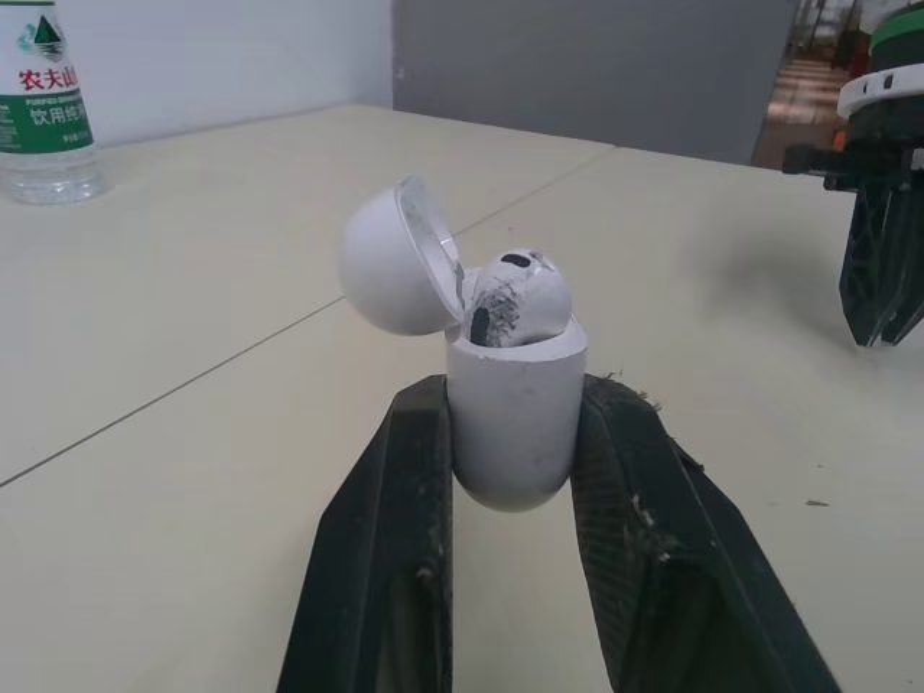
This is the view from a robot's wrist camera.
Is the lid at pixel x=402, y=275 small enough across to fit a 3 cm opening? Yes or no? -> yes
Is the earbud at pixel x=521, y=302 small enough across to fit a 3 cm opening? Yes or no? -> yes
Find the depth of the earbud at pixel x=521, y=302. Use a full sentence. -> The camera sees the earbud at pixel x=521, y=302 at a depth of 7.4 cm.
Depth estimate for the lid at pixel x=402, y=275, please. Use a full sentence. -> The lid at pixel x=402, y=275 has a depth from the camera of 7.2 cm.
